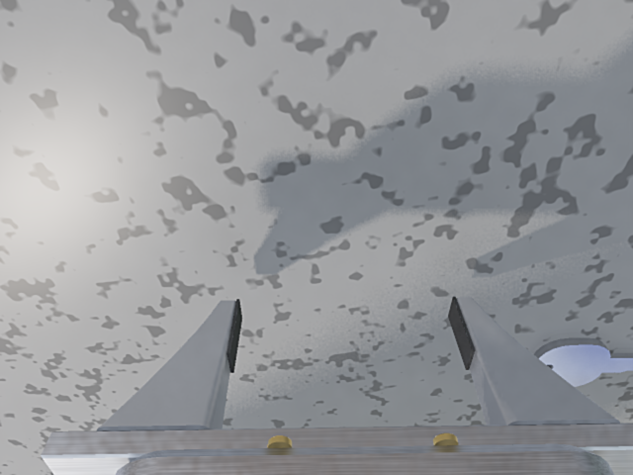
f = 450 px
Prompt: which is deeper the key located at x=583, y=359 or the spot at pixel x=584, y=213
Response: the key located at x=583, y=359

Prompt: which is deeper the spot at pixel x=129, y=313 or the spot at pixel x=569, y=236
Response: the spot at pixel x=129, y=313

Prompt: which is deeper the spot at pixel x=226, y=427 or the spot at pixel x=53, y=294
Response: the spot at pixel x=226, y=427

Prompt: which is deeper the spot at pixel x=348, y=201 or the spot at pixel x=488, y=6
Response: the spot at pixel x=348, y=201

